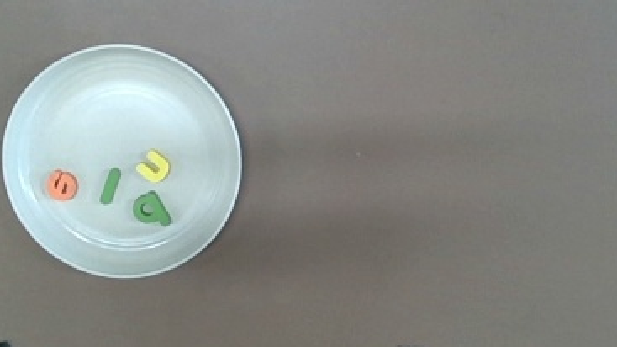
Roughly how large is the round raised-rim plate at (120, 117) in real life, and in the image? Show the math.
Actual size ~ 20.0 cm
Edge pixels: (2, 160), (241, 160)
Size in pixels = 241 - 2 = 239 px
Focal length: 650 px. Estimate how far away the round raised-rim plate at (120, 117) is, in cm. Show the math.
Distance = focal length * actual size / size in pixels = 650 * 20.0 / 239 = 54.4 cm
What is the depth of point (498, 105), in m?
0.563
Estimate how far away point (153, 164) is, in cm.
56.1
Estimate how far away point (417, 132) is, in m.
0.565
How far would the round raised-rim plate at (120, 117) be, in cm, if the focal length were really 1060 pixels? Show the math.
Distance = focal length * actual size / size in pixels = 1060 * 20.0 / 239 = 88.7 cm
